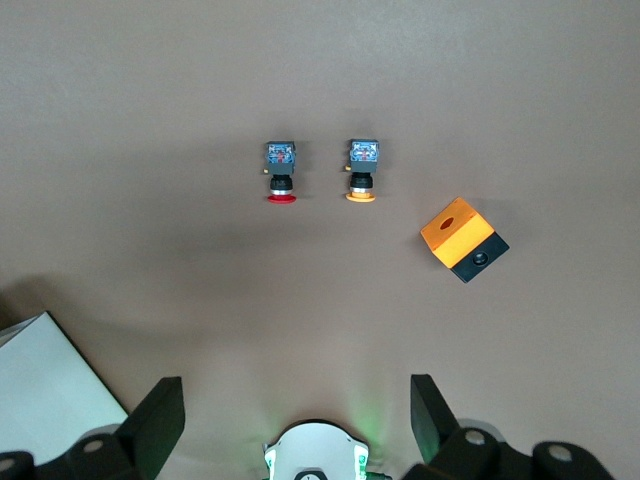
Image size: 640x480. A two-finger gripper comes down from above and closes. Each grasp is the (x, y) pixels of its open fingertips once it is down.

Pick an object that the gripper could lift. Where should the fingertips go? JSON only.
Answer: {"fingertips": [[255, 170], [303, 171]]}

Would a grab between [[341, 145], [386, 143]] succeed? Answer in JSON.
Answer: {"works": true}

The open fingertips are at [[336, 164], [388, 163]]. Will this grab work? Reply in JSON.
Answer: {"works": true}

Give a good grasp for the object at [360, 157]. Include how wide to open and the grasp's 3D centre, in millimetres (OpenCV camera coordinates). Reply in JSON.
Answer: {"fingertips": [[341, 167], [382, 169]], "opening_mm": 53, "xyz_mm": [51, -95, 504]}

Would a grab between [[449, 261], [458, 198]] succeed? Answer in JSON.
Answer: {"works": false, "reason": "finger_hits_object"}

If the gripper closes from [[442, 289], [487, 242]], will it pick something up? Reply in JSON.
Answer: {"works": false, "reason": "finger_hits_object"}

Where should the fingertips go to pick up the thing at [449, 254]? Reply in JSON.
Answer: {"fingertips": [[436, 260], [498, 226]]}

